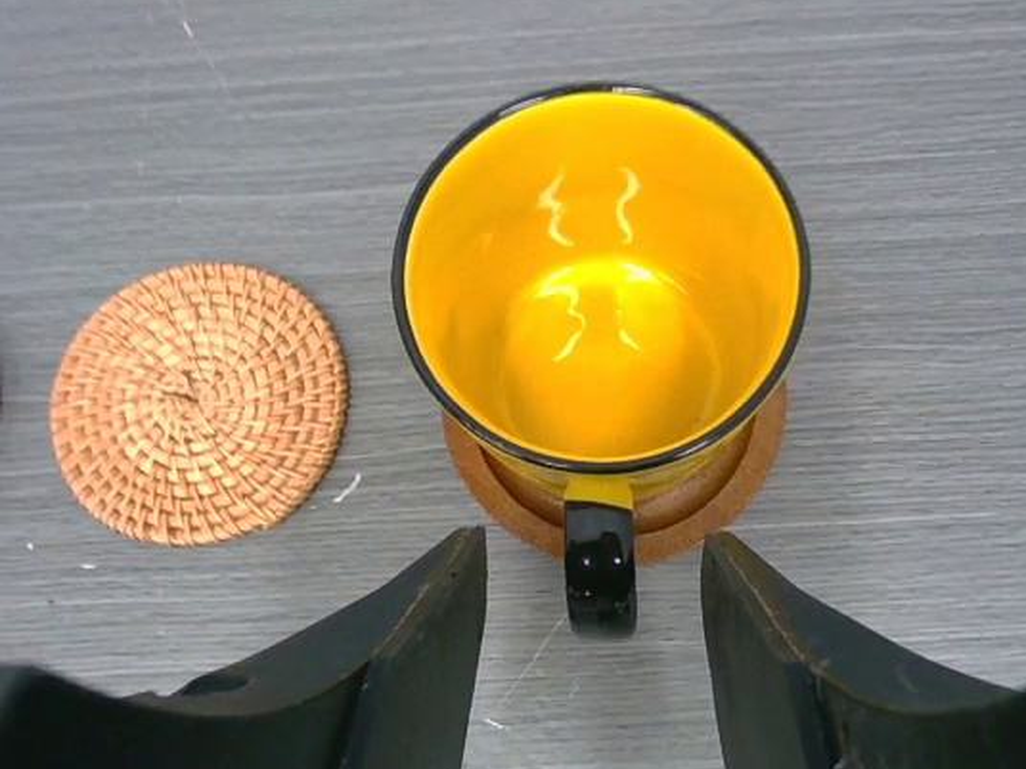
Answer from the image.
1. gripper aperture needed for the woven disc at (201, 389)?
9.9 cm
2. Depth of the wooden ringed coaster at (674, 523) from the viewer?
23.3 cm
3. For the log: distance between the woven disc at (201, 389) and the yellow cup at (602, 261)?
14.1 cm
